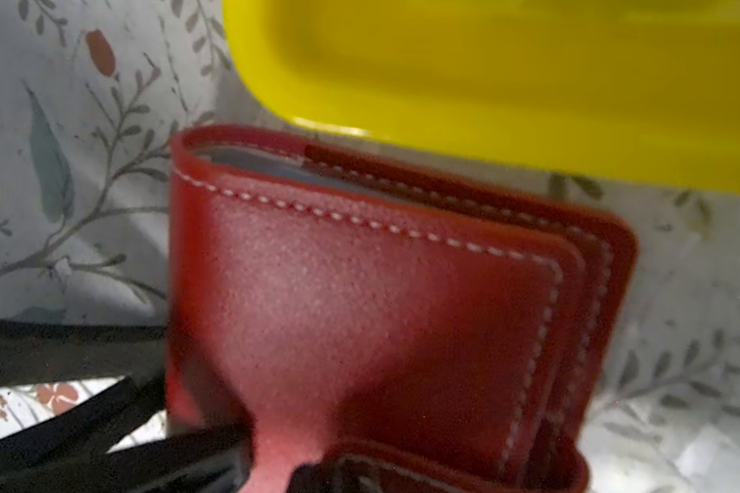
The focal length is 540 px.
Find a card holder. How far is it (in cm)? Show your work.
Location: (376, 317)
Endpoints: (167, 358), (586, 462)
Apparent span = sqrt((586 - 167)^2 + (462 - 358)^2) = 432 px
Actual span ≈ 7.5 cm
Depth = focal length * actual span / apparent span = 540 * 7.5 / 432 = 9.4 cm
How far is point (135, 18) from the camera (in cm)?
11.1
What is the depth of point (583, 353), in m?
0.090
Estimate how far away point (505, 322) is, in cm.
8.0
